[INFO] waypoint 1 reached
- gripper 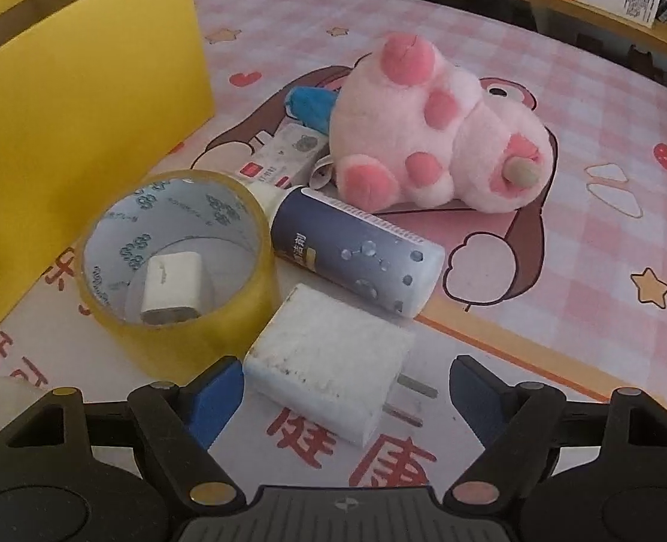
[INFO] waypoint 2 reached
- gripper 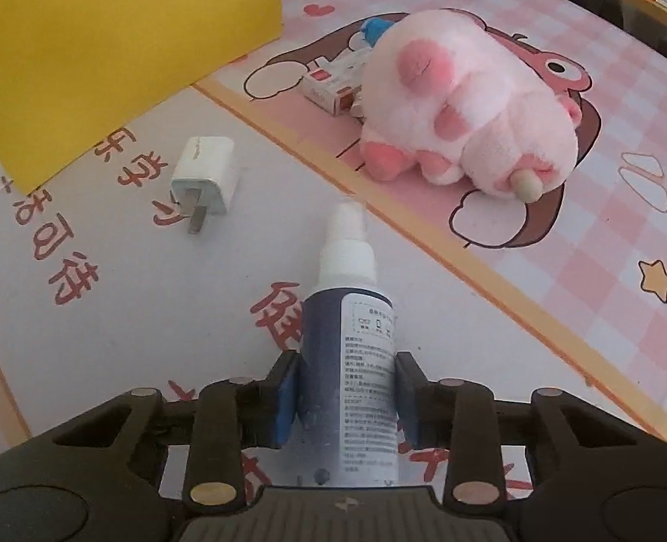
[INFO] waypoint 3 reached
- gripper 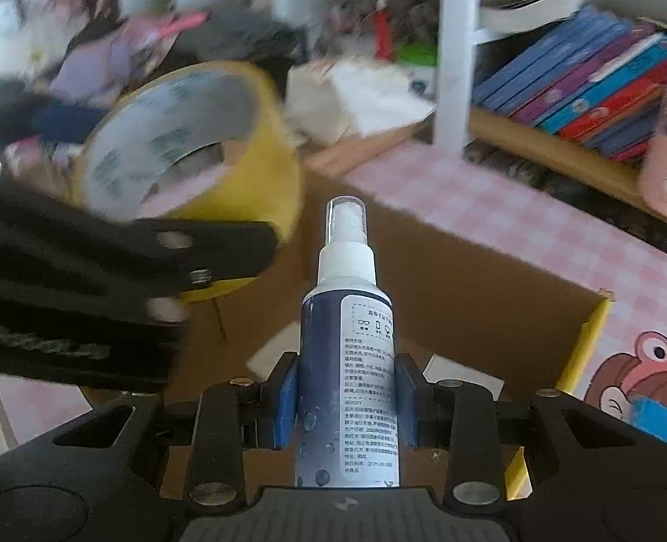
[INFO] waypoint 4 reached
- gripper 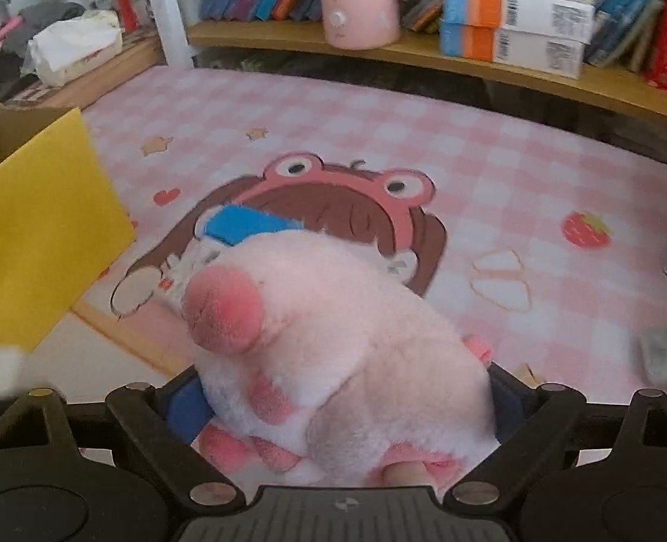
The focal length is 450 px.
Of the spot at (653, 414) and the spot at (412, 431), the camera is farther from the spot at (412, 431).
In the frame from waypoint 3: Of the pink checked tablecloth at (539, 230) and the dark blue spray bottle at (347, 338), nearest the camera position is the dark blue spray bottle.
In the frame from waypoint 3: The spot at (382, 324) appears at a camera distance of 13.2 cm.
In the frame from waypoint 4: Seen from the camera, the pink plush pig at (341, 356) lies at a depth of 9.8 cm.
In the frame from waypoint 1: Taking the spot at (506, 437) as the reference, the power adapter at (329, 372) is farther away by 8.0 cm.
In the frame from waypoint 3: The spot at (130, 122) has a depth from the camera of 16.6 cm.
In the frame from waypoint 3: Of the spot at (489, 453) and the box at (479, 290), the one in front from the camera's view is the spot at (489, 453).
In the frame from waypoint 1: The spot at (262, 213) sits 17.4 cm from the camera.
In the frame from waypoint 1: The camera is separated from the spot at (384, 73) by 17.7 cm.
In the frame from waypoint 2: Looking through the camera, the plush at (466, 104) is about 16.3 cm away.
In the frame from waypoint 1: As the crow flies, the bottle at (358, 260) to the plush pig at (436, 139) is 6.1 cm.
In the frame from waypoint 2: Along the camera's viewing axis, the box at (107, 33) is 19.8 cm out.
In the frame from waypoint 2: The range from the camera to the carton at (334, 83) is 24.0 cm.
